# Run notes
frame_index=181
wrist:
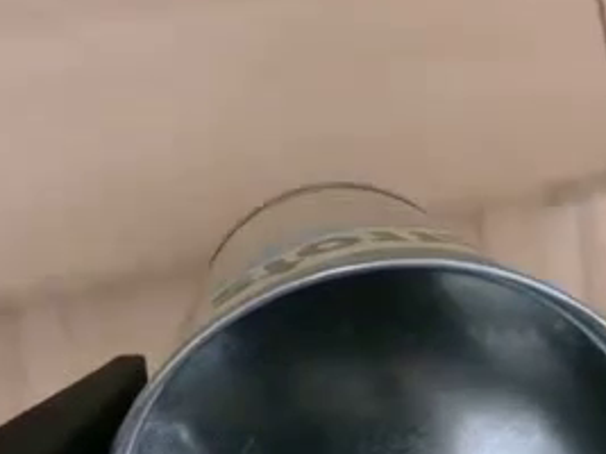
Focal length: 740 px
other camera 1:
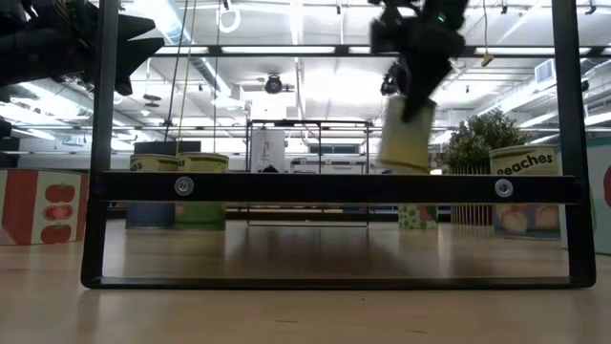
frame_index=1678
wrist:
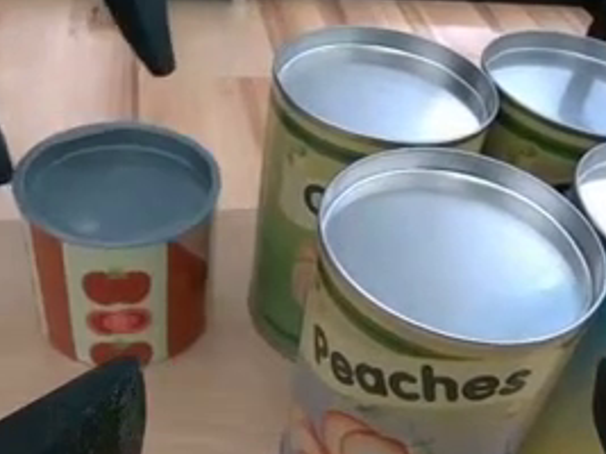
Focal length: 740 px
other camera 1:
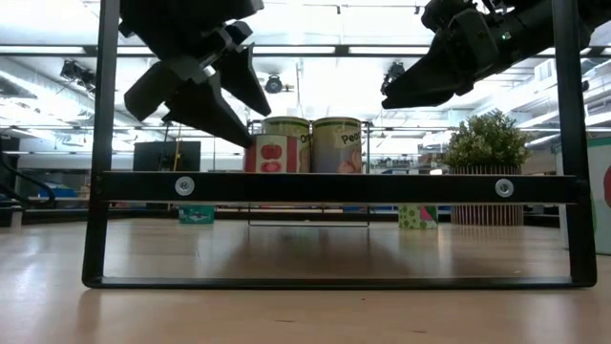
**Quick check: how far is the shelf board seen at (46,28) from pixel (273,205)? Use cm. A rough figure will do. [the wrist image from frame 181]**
8

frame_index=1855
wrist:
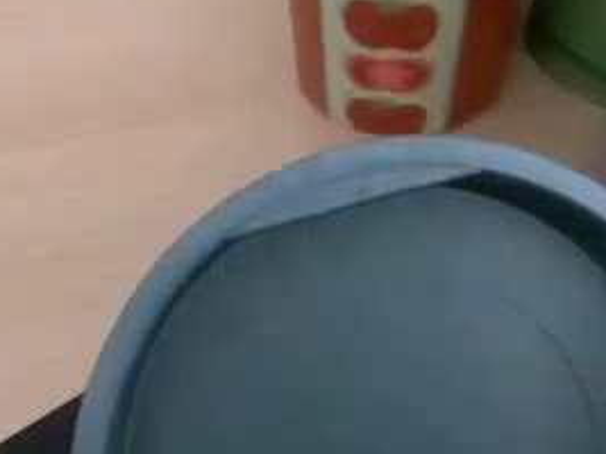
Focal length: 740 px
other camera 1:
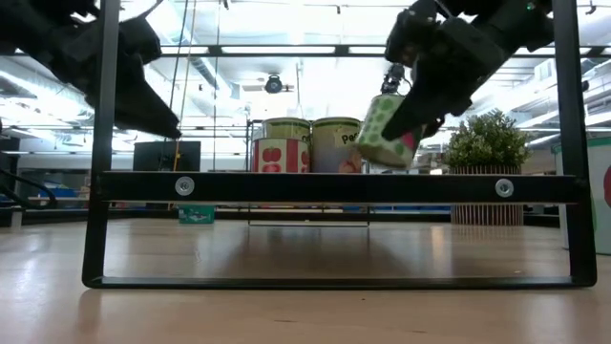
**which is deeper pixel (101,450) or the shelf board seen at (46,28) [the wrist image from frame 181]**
shelf board seen at (46,28)

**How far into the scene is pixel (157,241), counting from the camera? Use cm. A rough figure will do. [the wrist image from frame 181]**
21

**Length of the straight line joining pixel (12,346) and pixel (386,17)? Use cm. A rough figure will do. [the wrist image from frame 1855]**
11

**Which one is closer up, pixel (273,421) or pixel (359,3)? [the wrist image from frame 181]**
pixel (273,421)

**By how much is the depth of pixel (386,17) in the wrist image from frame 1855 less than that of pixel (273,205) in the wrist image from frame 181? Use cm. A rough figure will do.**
6

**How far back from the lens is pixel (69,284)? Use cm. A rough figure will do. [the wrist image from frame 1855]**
18

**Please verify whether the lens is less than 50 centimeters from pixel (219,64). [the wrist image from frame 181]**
Yes.

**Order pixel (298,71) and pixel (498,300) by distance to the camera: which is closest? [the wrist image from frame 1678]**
pixel (498,300)

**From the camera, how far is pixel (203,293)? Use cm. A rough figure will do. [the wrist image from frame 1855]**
7

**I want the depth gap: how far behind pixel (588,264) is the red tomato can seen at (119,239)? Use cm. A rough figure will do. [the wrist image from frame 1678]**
5

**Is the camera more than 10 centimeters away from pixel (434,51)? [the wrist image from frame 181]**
Yes.

